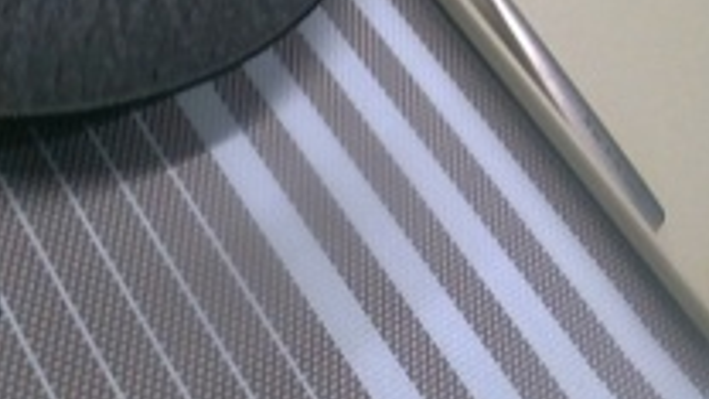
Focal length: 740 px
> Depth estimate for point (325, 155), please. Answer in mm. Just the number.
204
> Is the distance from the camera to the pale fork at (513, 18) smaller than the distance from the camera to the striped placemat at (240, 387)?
no
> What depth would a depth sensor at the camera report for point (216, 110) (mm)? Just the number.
201
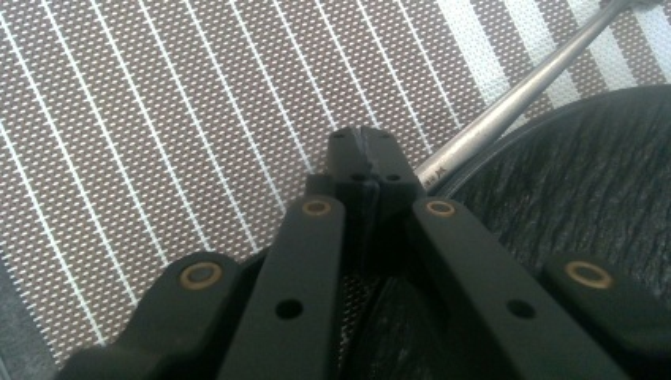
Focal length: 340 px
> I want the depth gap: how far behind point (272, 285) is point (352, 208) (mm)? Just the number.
26
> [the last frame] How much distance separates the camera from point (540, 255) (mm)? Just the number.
99
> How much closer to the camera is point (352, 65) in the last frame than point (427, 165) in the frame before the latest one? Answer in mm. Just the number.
100
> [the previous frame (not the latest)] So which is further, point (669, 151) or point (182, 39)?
point (669, 151)
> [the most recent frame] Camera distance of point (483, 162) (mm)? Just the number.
87
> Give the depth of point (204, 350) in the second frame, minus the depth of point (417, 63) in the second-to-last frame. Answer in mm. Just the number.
-177
